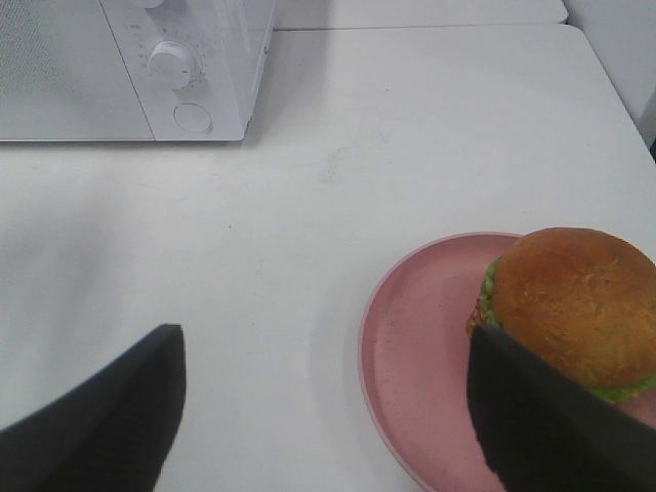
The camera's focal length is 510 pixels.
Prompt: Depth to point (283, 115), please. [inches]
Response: 22.4 inches

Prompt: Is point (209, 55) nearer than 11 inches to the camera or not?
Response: No

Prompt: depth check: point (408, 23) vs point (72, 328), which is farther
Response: Point (408, 23)

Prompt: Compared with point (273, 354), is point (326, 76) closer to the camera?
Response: No

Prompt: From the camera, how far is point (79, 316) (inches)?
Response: 16.1 inches

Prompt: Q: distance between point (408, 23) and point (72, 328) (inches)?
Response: 21.4 inches

